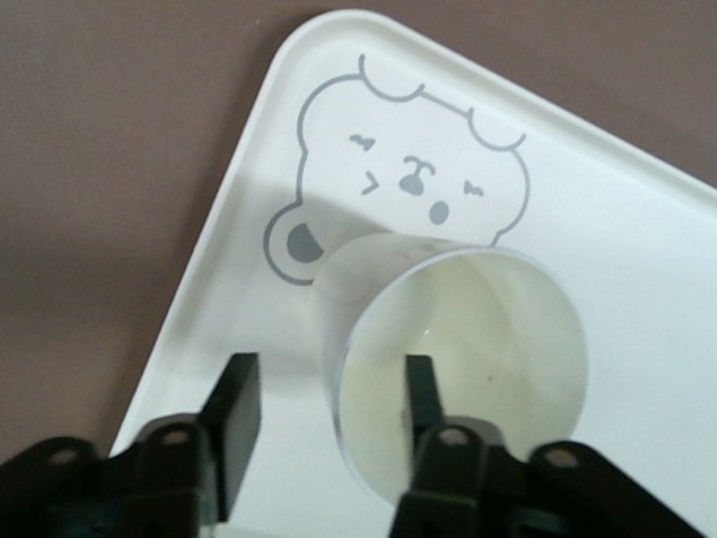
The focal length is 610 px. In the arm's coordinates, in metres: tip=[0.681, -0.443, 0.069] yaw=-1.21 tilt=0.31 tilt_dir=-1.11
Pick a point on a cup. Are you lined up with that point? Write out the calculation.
Cup: at (483, 310)
Going straight down, the gripper lands at: (329, 410)
Offset right in the picture ≈ 0.067 m
Offset up in the picture ≈ 0.011 m
Picture right, in the arm's axes = (cos(yaw), sin(yaw)) = (cos(-1.21), sin(-1.21)) = (0.353, -0.936)
Picture up, in the arm's axes = (-sin(yaw), cos(yaw)) = (0.936, 0.353)
Move = offset right × picture right + offset up × picture up = 0.067 × (0.353, -0.936) + 0.011 × (0.936, 0.353) = (0.034, -0.059) m
Goal = tip + move = (0.681, -0.443) + (0.034, -0.059) = (0.715, -0.502) m
Length of the move = √(0.034² + (-0.059)²) = 0.068 m
Lined up (within 0.02 m)? 0.068 ≥ 0.02, so no
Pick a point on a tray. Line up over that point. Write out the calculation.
Tray: at (711, 307)
Going straight down, the gripper lands at: (329, 410)
Offset right in the picture ≈ 0.202 m
Offset up in the picture ≈ -0.008 m (measured in the arm's xy plane; from this camera angle, the point appears above the landing spot)
Picture right, in the arm's axes = (cos(yaw), sin(yaw)) = (cos(-1.21), sin(-1.21)) = (0.353, -0.936)
Picture up, in the arm's axes = (-sin(yaw), cos(yaw)) = (0.936, 0.353)
Move = offset right × picture right + offset up × picture up = 0.202 × (0.353, -0.936) + (-0.008) × (0.936, 0.353) = (0.064, -0.192) m
Goal = tip + move = (0.681, -0.443) + (0.064, -0.192) = (0.745, -0.635) m
Length of the move = √(0.064² + (-0.192)²) = 0.202 m
Already lined up (within 0.02 m)? 0.202 ≥ 0.02, so no
